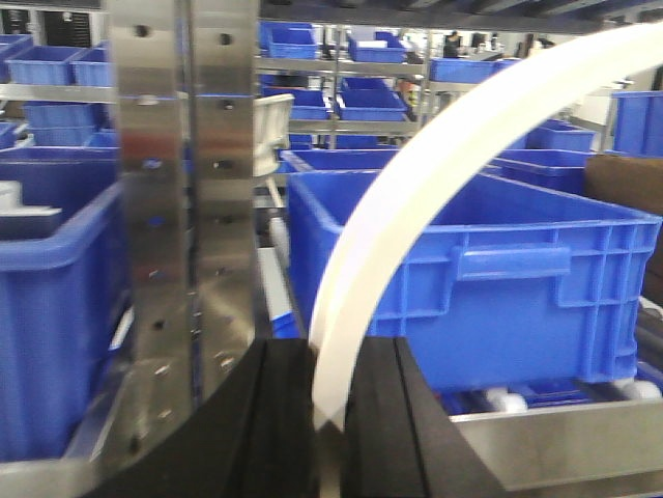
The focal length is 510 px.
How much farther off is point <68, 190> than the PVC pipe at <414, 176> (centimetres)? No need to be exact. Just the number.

66

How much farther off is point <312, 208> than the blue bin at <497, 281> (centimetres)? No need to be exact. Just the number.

9

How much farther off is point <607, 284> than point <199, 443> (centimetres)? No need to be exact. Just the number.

39

